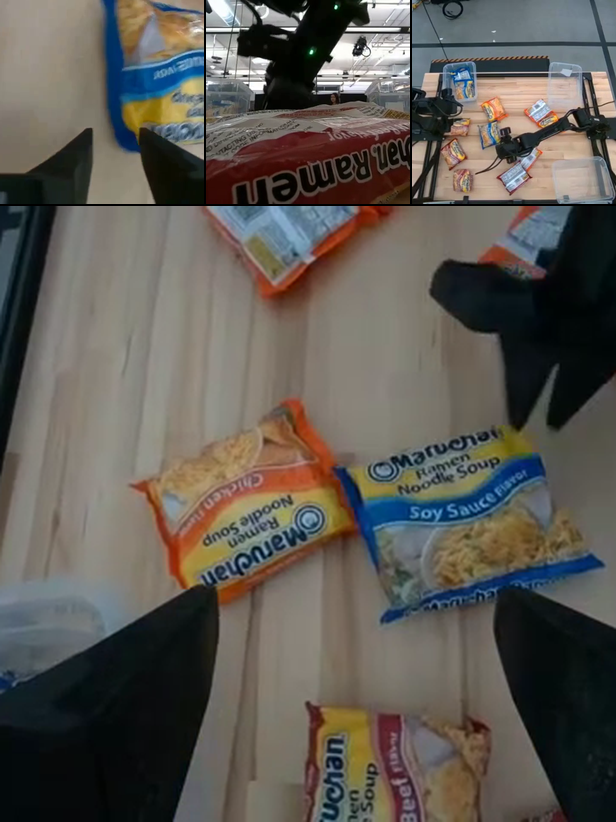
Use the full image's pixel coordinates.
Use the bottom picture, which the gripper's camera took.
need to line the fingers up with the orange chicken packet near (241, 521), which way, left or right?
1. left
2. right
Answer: 1
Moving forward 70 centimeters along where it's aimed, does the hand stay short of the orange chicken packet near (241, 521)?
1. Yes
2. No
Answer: 2
